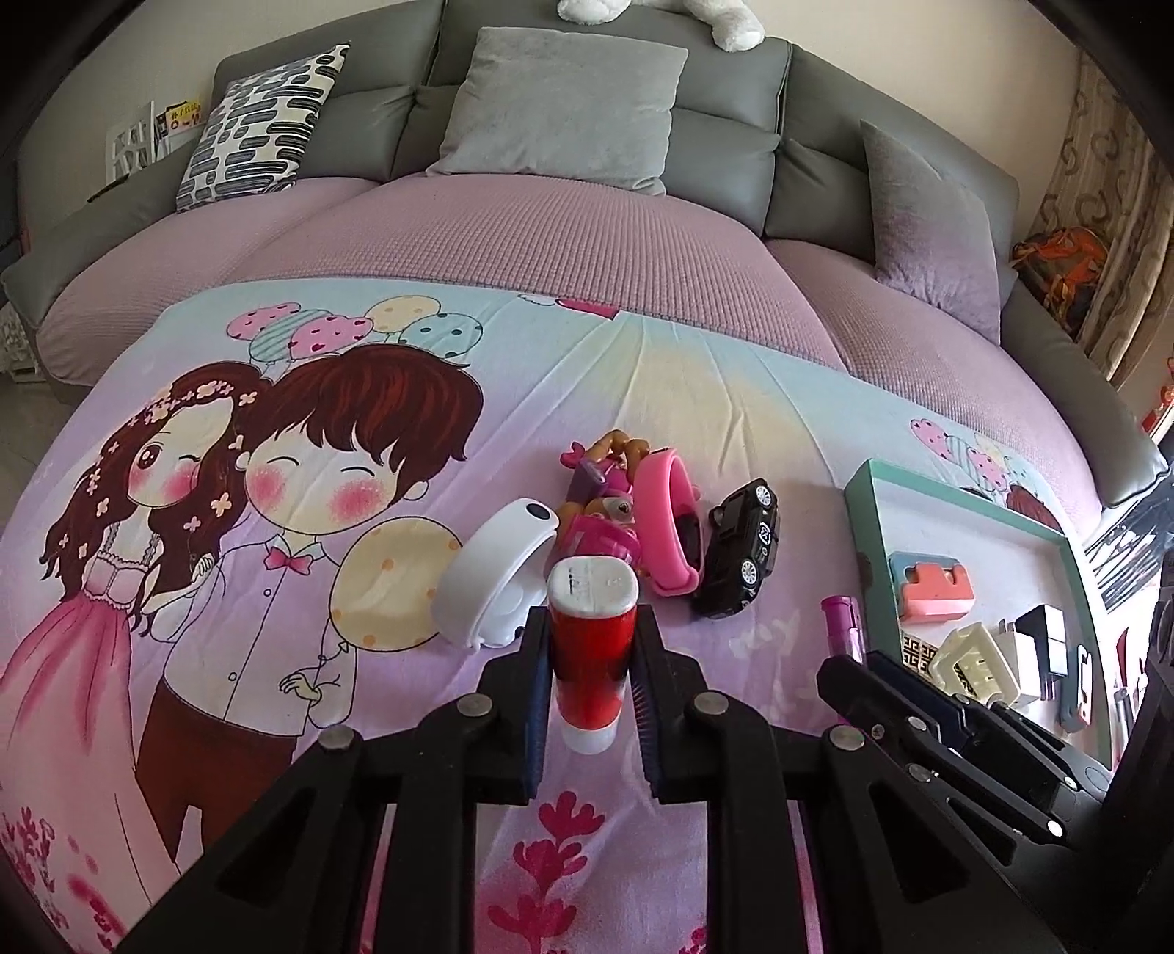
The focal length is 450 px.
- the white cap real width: 20 mm
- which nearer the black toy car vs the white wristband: the white wristband
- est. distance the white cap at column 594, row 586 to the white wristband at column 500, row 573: 57 mm
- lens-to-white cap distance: 99 mm
